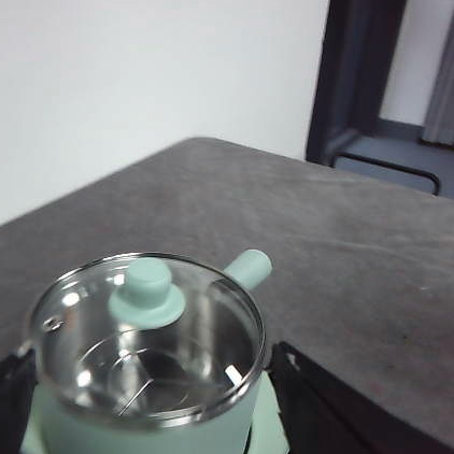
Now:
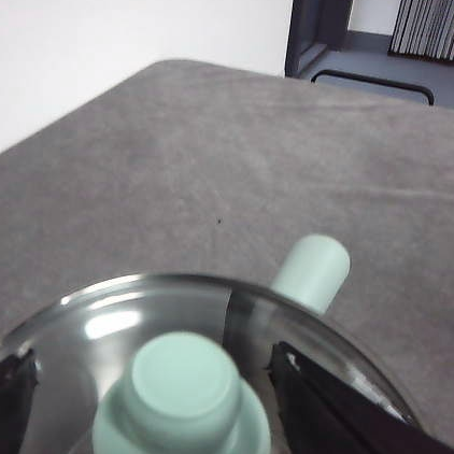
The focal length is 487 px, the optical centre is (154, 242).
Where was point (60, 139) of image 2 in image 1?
[107, 189]
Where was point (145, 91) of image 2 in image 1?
[175, 160]
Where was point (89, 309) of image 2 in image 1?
[114, 268]
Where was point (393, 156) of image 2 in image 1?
[356, 220]
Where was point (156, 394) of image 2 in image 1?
[136, 274]
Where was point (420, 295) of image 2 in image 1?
[347, 312]
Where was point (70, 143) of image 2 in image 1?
[114, 193]
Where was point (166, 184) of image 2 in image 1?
[180, 226]
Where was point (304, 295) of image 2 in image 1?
[237, 277]
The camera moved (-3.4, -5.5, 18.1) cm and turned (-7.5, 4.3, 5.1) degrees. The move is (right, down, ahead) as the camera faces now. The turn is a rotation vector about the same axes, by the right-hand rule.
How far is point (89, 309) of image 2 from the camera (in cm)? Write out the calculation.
Match in image 1: (114, 268)
Lens distortion: small
Corrected for the turn = (114, 268) rotated by (7.5, -4.3, -5.1) degrees = (76, 209)
Shift in y = 209 − 309 = -100 px
Pixels from centre = 209 − 242 = -33 px
Depth = (focal length × move down − pixels from centre × move ahead) ÷ shift = (487 × (-5.5) − (-33) × 18.1) ÷ (-100) = (-2678.5 − (-597.3)) ÷ (-100) = -2081.2 ÷ (-100) = 20.8 cm
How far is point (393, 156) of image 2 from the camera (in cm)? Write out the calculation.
Match in image 1: (356, 220)
Lens distortion: small
Corrected for the turn = (356, 220) rotated by (7.5, -4.3, -5.1) degrees = (312, 141)
Shift in x = 312 − 393 = -81 px
Pixels from centre = 312 − 154 = 158 px
Depth = (focal length × move right − pixels from centre × move ahead) ÷ shift = (487 × (-3.4) − 158 × 18.1) ÷ (-81) = (-1655.8 − 2859.8) ÷ (-81) = -4515.6 ÷ (-81) = 55.7 cm
